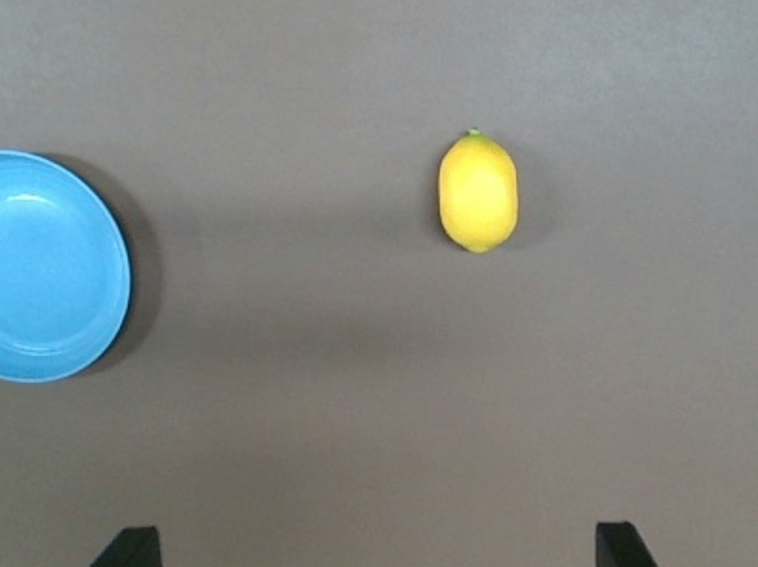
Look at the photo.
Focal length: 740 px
What is the two-direction offset between the gripper axis and the lemon (centimeters)? Tell me briefly.
Jog 4.9 centimeters right and 8.0 centimeters up.
How much reach is still needed along the approach axis to get level with the lemon (centimeters)? Tell me briefly.
Something like 38.2 centimeters.
